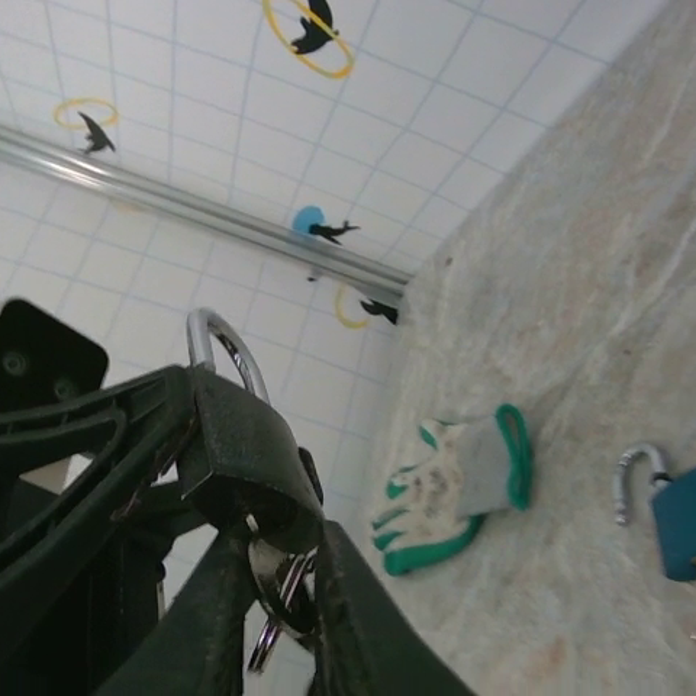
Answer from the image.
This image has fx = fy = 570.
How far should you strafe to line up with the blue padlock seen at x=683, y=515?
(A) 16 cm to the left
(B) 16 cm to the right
(B) 16 cm to the right
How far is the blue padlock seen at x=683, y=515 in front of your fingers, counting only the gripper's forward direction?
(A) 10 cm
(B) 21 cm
(A) 10 cm
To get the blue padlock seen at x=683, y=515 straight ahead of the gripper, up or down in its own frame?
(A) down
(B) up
(A) down
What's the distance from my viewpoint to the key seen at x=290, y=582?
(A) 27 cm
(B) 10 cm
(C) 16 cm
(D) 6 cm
(B) 10 cm
